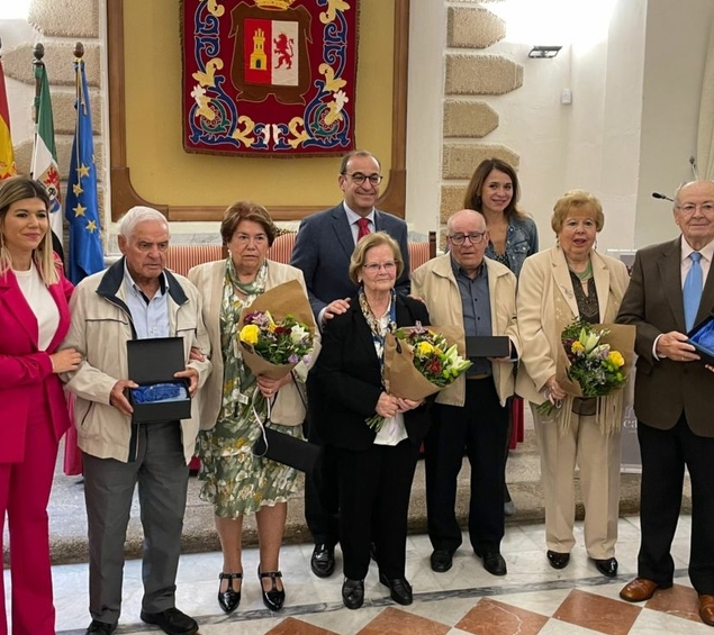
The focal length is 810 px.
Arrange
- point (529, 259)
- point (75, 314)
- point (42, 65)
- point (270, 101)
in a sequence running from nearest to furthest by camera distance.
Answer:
1. point (75, 314)
2. point (529, 259)
3. point (42, 65)
4. point (270, 101)

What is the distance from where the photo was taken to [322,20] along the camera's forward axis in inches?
210

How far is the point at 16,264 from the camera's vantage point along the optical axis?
2528 mm

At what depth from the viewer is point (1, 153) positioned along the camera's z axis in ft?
14.2

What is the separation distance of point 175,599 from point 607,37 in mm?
4229

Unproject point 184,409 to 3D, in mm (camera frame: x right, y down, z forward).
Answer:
(-554, 296, 2629)

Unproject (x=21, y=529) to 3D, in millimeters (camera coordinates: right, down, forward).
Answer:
(-1077, 682, 2641)

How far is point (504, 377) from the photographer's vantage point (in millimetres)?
3214

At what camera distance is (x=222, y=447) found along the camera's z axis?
116 inches

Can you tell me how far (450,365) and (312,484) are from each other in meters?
1.00

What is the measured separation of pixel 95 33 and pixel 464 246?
3.06 metres

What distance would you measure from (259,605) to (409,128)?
359 cm

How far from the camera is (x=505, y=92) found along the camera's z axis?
18.2ft

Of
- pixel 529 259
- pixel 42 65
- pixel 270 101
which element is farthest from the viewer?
pixel 270 101

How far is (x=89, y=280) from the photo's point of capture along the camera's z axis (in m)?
2.66

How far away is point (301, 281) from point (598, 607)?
1721 millimetres

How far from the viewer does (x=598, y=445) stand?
3328 millimetres

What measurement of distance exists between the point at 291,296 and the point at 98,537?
1044mm

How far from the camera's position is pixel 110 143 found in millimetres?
5182

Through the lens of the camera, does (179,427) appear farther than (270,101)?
No

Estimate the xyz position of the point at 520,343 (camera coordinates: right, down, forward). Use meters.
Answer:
(0.65, 0.10, 3.22)

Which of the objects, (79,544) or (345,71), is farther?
(345,71)
